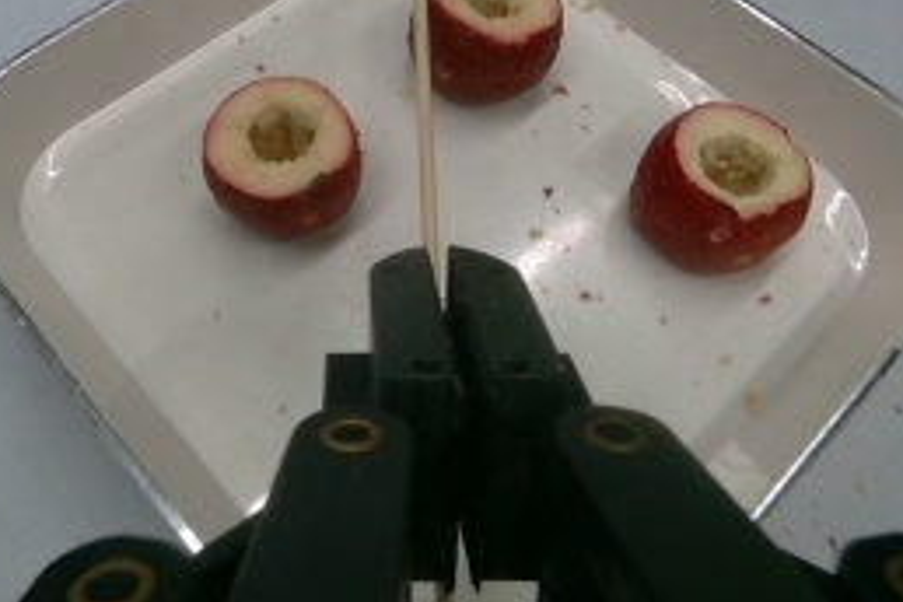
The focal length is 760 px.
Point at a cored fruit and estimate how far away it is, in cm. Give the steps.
Location: (722, 180)
Opposite edges: (660, 249), (781, 128)
Span in the image = √((781 - 660)² + (249 - 128)²) = 171 px
Physical span ≈ 3.1 cm
Distance from the camera = focal length × physical span / span in the image = 760 × 3.1 / 171 = 13.8 cm
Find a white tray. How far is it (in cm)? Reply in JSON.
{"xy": [187, 313], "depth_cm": 14.2}
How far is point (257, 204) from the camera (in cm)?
13.4
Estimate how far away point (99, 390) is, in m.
0.126
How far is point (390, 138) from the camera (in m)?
0.160
